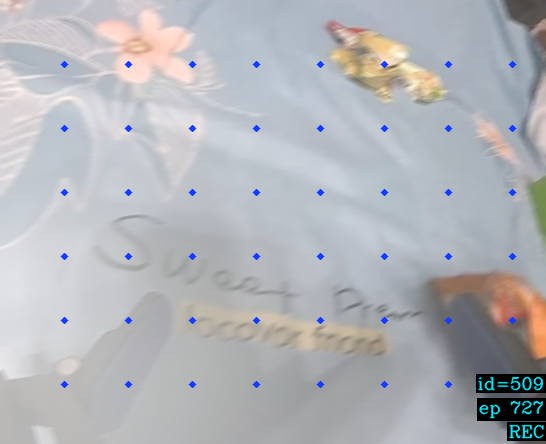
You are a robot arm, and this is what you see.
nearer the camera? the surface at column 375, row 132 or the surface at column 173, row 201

the surface at column 173, row 201

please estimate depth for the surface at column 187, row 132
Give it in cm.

18cm

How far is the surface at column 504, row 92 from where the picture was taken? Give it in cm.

56cm

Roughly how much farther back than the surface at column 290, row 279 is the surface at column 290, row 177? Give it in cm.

4cm

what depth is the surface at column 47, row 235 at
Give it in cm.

11cm

